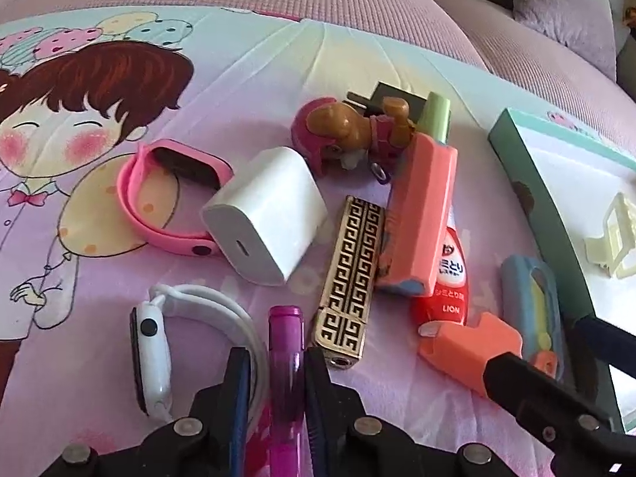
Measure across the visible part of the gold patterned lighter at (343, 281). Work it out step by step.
Physical size ~ 2.1 cm
Edges: (326, 279), (374, 287)
Size in pixels = sqrt((374 - 326)**2 + (287 - 279)**2) = 49 px
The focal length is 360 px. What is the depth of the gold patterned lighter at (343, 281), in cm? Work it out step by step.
Depth = focal length * physical size / size in pixels = 360 * 2.1 / 49 = 15.4 cm
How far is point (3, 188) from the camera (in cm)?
16.1
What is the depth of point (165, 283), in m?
0.15
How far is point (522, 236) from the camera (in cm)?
18.9
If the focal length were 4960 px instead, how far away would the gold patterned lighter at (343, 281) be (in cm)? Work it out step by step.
Depth = focal length * physical size / size in pixels = 4960 * 2.1 / 49 = 212.6 cm
